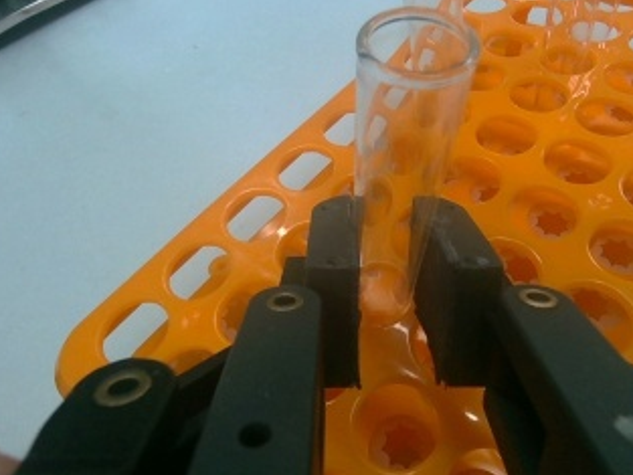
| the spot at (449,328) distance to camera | 7.6cm. |
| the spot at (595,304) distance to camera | 9.8cm. |
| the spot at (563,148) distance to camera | 12.5cm. |
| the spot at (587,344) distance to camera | 5.9cm. |
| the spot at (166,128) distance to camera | 24.9cm. |
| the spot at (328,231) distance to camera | 8.8cm. |
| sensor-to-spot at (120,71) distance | 29.4cm. |
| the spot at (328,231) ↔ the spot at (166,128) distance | 19.0cm. |
